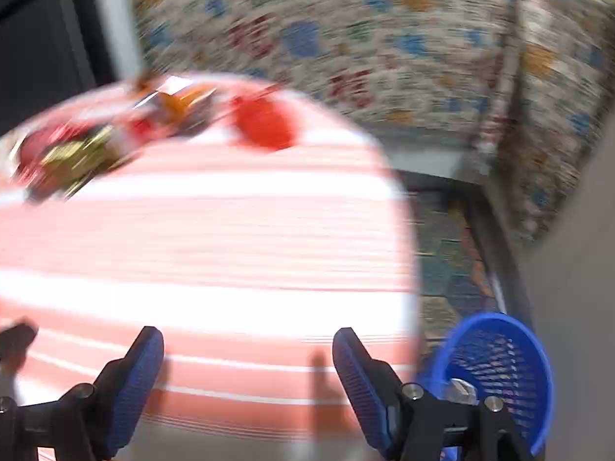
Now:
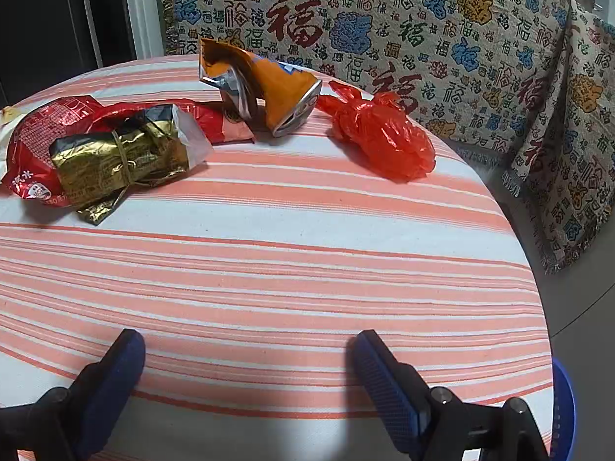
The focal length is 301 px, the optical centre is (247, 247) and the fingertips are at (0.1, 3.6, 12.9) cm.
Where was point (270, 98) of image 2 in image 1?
[173, 108]
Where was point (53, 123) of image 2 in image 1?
[45, 137]
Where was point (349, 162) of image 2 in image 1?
[237, 144]
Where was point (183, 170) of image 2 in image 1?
[122, 160]
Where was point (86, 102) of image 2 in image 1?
[66, 122]
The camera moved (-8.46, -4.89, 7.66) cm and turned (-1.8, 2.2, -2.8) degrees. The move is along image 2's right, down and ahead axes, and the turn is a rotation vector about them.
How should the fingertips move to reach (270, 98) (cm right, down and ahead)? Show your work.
Same point in image 1: (173, 108)
Lens distortion: too large to triangulate
Depth by eye ≈ 17.2 cm
Right of the camera ≈ 1.4 cm
Down from the camera ≈ -9.4 cm
Offset = (right, down, depth) - fingertips = (1.4, -9.4, 17.2) - (0.1, 3.6, 12.9) = (1.3, -13.0, 4.3) cm
If I closed now, would that point be between the fingertips? no
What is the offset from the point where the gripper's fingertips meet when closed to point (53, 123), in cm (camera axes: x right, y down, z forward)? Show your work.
Same point in image 1: (45, 137)
Lens distortion: too large to triangulate
Depth by eye ≈ 15.8 cm
Right of the camera ≈ -13.0 cm
Down from the camera ≈ -8.4 cm
Offset = (right, down, depth) - fingertips = (-13.0, -8.4, 15.8) - (0.1, 3.6, 12.9) = (-13.1, -12.0, 2.9) cm
If I closed now, would that point be between the fingertips? no
